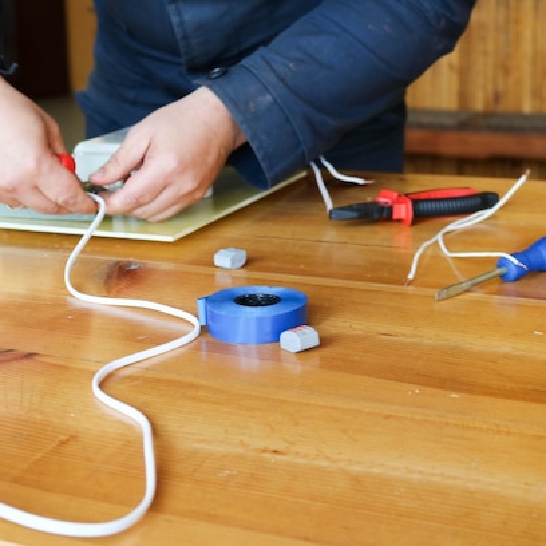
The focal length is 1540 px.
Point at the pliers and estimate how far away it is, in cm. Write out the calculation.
Location: (416, 205)
Endpoints: (329, 213), (498, 197)
Span in pixels = sqrt((498 - 329)**2 + (213 - 197)**2) = 170 px
Actual span ~ 16.0 cm
Distance = focal length * actual span / span in pixels = 1540 * 16.0 / 170 = 144.9 cm
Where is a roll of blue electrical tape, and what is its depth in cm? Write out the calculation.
Location: (252, 313)
Endpoints: (200, 316), (305, 309)
Span in pixels = sqrt((305 - 200)**2 + (316 - 309)**2) = 105 px
Actual span ~ 8.0 cm
Distance = focal length * actual span / span in pixels = 1540 * 8.0 / 105 = 117.3 cm
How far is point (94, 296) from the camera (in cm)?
126.8
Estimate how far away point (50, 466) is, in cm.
100.0
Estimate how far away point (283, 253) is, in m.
1.37
